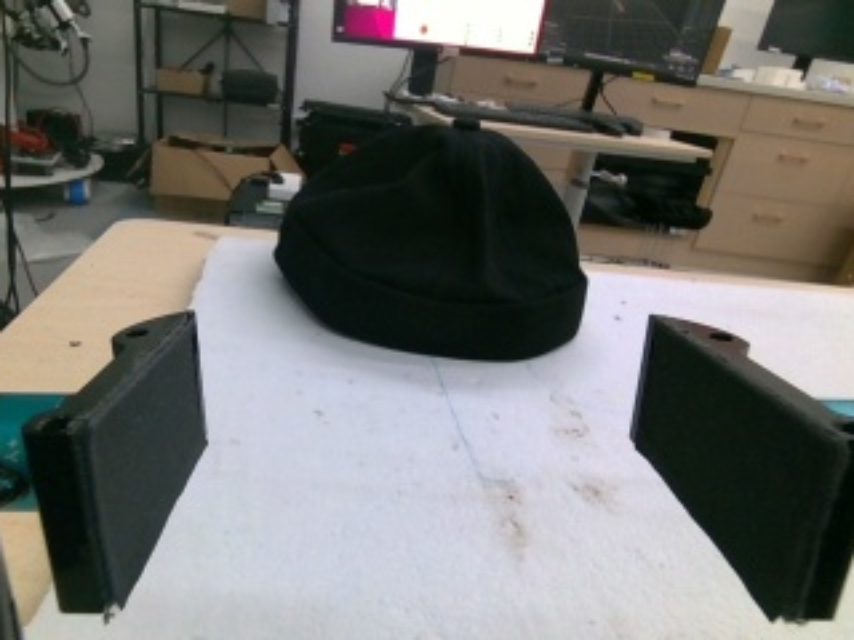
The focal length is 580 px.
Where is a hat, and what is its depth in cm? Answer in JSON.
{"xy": [433, 238], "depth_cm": 30.9}
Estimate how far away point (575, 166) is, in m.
2.03
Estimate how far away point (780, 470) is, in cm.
7.2
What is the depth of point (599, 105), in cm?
248.7
